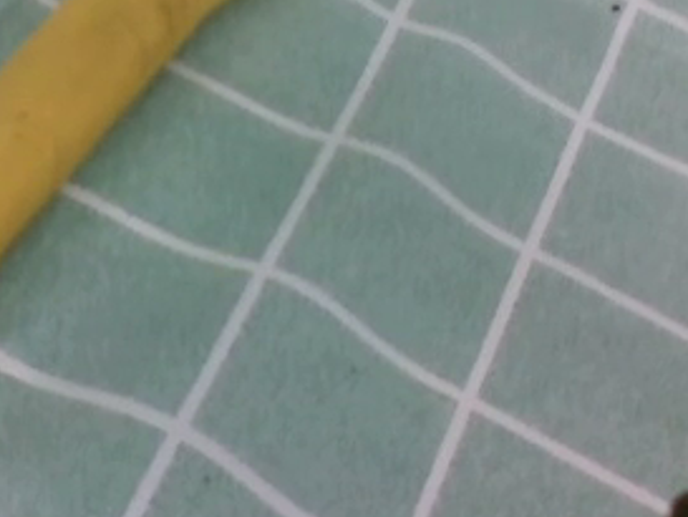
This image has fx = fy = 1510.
Prompt: How far is point (495, 351) to the brush at pixel (149, 36)? Use m.
Response: 0.092 meters.

Prompt: What's the distance to point (369, 475) from the camera position? Use m.
Response: 0.284 meters.

Prompt: How far does the camera sit from the brush at pixel (149, 36)? Use m.
Response: 0.292 meters.

Prompt: Determine whether point (447, 291) is positioned at a distance of less than 0.2 meters from the camera. Write 1 for yes and 0 for no.
Response: 0

